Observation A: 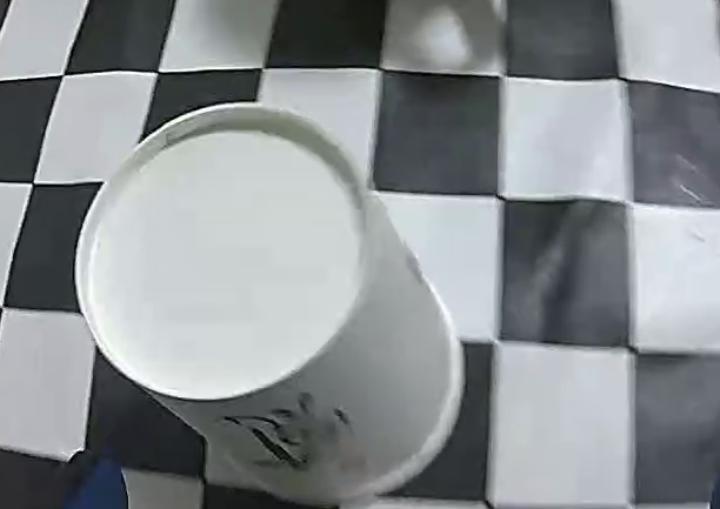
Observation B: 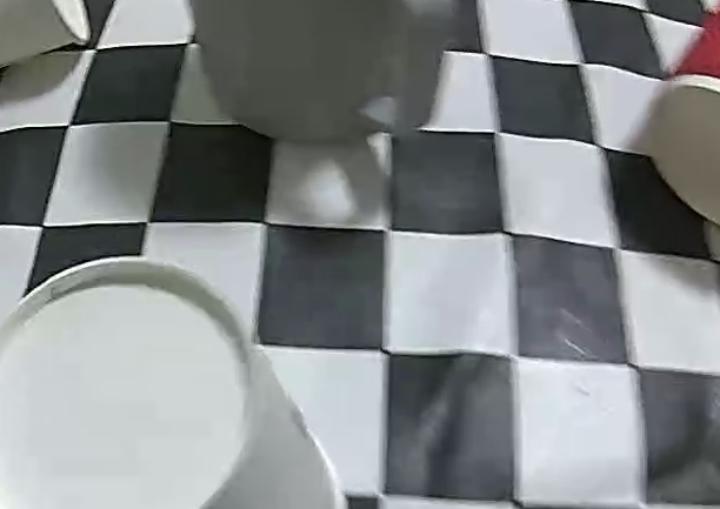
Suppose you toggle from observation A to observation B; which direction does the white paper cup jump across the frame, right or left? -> left
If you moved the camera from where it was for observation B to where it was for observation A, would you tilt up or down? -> down
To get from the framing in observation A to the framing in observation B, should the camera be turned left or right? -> right
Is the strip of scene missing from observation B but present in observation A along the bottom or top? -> bottom
